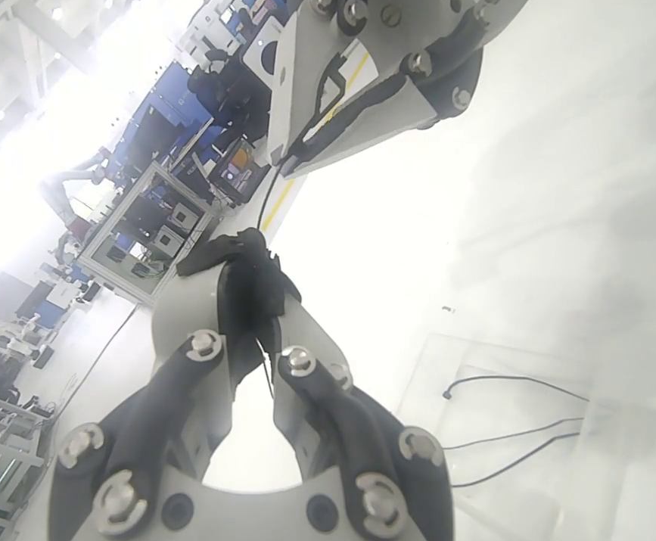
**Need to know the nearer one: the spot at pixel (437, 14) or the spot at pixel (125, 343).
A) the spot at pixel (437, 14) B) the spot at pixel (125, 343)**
A

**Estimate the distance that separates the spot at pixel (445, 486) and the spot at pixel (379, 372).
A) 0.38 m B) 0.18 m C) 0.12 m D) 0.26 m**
D

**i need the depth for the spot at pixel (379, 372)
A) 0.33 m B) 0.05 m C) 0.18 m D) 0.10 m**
A

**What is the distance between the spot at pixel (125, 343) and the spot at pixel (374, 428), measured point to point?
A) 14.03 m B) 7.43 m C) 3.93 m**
C

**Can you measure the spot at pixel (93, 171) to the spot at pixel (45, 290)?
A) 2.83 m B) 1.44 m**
A

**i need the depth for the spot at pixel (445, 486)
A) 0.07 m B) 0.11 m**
A

